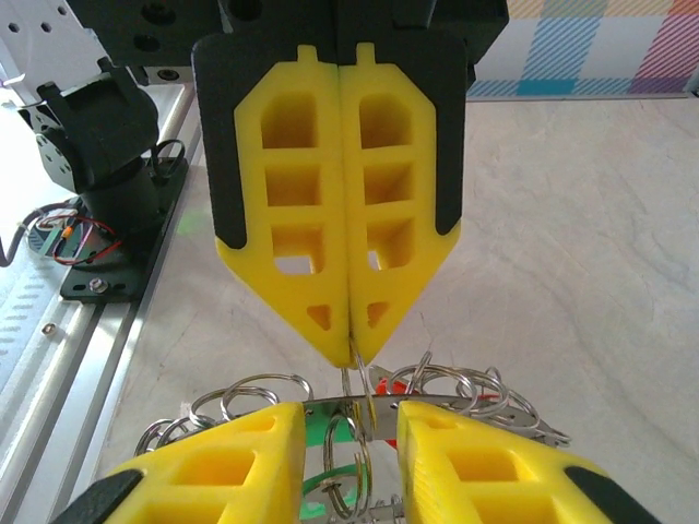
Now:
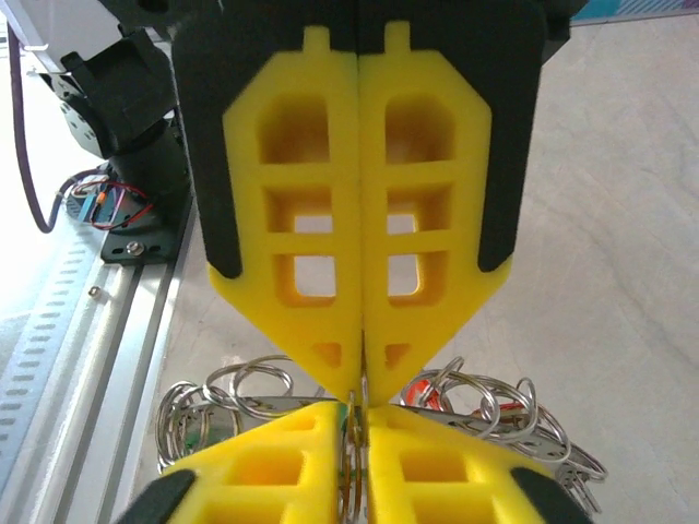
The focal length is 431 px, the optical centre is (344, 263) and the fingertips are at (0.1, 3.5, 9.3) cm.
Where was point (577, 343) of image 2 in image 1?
[542, 399]
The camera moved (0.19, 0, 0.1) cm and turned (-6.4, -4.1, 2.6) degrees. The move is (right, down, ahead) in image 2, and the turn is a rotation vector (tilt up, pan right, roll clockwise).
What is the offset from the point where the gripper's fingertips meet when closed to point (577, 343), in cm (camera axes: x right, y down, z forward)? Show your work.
Same point in image 1: (542, 399)
Lens distortion: small
Without the rotation = (542, 399) rotated by (6.4, 4.1, -2.6) degrees = (580, 342)
Disparity in x = 580 − 577 = 3 px, too small to triangulate
Depth ≈ 30.2 cm
Right of the camera ≈ 16.5 cm
Down from the camera ≈ 5.7 cm
From the fingertips = (right, down, depth) − fingertips = (16.5, 5.7, 30.2) − (0.1, 3.5, 9.3) = (16.4, 2.2, 20.9) cm
Between the fingers? no
